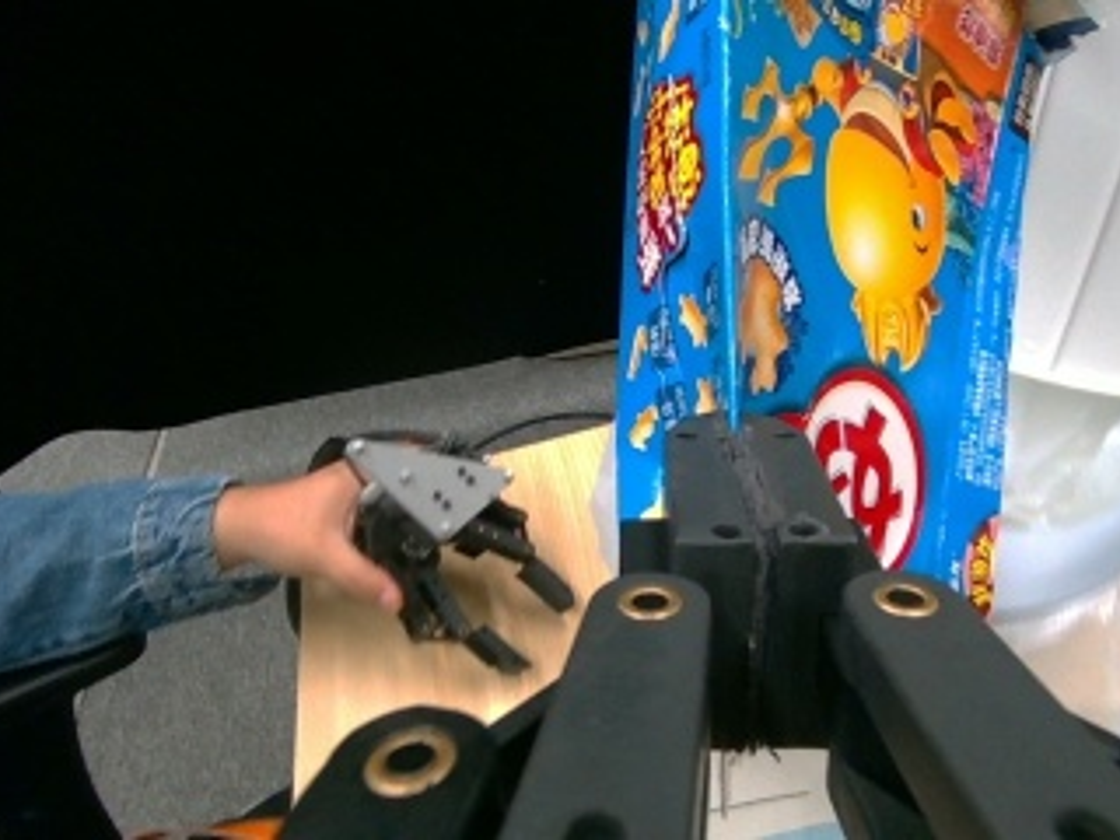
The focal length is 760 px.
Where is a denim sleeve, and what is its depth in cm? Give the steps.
Location: (64, 568)
Endpoints: (61, 495), (101, 641)
Size in pixels = sqrt((101 - 61)^2 + (641 - 495)^2) = 151 px
True size ≈ 8.7 cm
Depth = focal length * true size / size in pixels = 760 * 8.7 / 151 = 43.8 cm
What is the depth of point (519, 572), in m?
0.493
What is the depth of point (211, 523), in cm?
43.5
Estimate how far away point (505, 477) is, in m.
0.436
